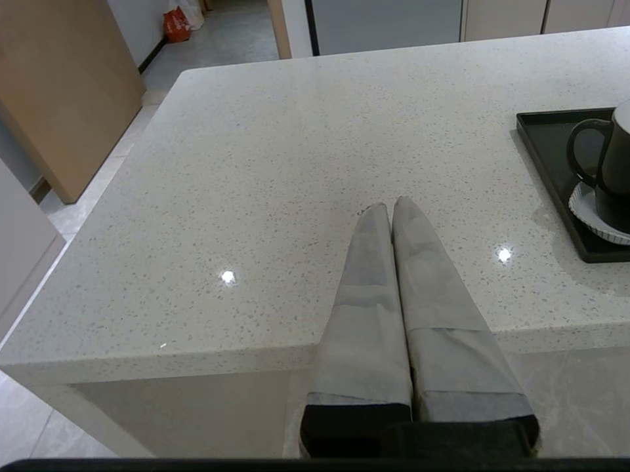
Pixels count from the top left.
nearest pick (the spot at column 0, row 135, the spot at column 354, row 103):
The spot at column 354, row 103.
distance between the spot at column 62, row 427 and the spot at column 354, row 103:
1.38 m.
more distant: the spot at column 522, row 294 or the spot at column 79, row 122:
The spot at column 79, row 122.
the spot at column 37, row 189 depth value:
2.19 m.
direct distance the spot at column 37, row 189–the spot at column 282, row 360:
2.28 m.
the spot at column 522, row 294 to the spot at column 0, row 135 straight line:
2.29 m.
